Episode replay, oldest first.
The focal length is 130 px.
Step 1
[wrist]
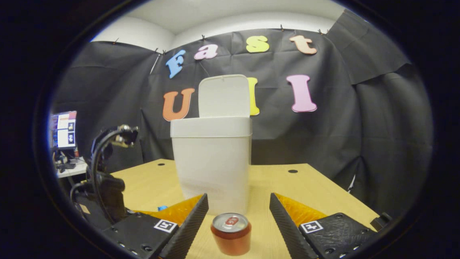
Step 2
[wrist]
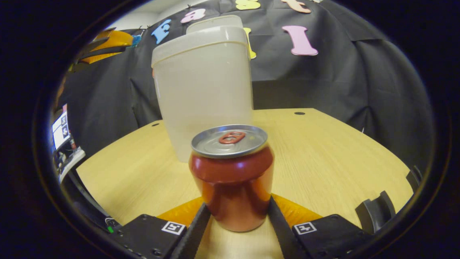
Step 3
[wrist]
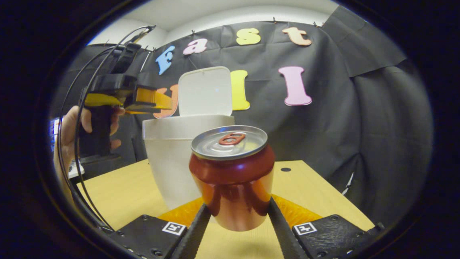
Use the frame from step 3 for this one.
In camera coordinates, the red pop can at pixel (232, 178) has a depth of 7.3 centimetres.
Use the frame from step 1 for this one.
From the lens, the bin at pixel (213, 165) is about 27.5 centimetres away.
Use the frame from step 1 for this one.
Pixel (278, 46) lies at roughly 76.8 centimetres from the camera.
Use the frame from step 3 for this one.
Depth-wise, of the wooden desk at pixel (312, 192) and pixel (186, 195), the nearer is pixel (186, 195).
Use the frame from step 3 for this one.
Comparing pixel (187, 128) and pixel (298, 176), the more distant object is pixel (298, 176).
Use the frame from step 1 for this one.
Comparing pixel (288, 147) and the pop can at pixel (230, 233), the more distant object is pixel (288, 147).
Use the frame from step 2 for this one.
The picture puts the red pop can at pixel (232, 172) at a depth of 7.6 centimetres.
